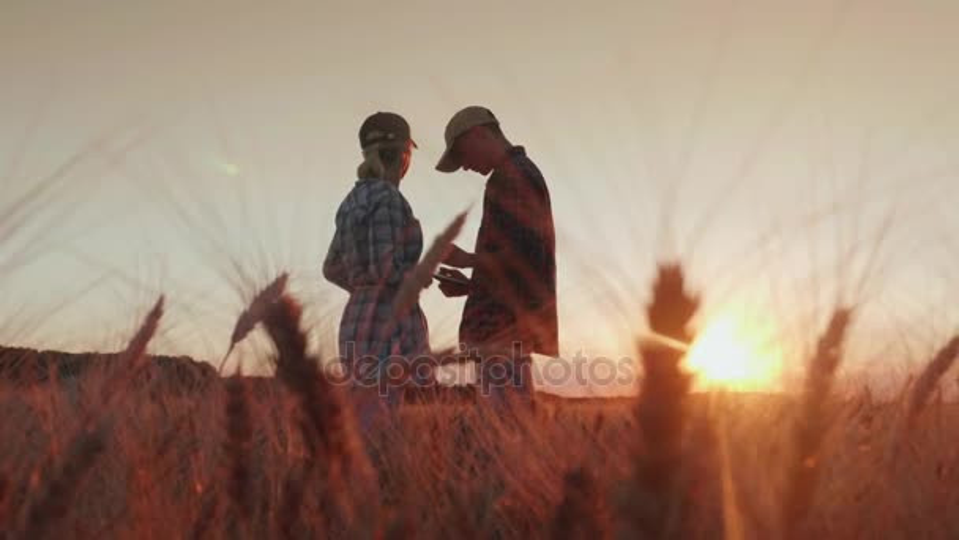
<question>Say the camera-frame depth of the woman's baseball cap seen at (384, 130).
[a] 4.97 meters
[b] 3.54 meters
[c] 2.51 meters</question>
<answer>[a]</answer>
